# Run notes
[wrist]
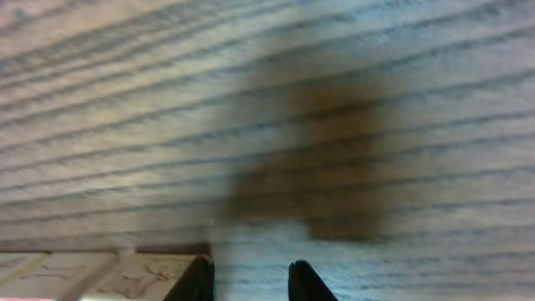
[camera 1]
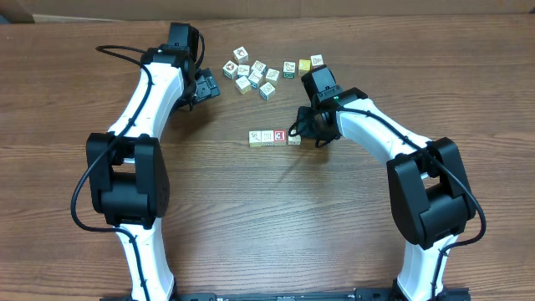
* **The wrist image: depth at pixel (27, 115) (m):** 0.121
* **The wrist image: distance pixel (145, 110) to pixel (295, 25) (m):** 0.056
